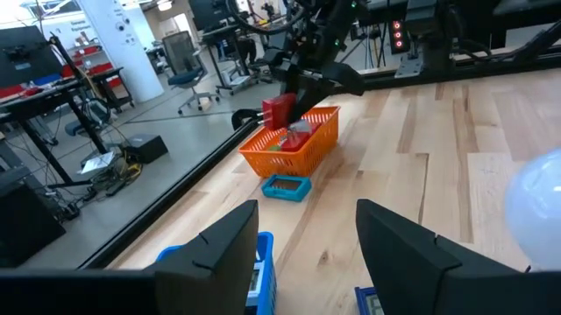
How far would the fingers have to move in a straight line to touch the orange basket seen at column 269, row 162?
30.6 cm

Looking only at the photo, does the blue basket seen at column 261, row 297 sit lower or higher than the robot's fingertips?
Lower

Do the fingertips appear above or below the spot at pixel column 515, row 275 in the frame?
Above

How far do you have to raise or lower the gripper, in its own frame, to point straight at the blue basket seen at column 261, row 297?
Down by 10.5 cm

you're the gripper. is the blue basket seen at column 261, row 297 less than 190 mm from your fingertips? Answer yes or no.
Yes

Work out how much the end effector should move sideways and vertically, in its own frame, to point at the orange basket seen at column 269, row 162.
Left by 3.1 cm, down by 8.9 cm

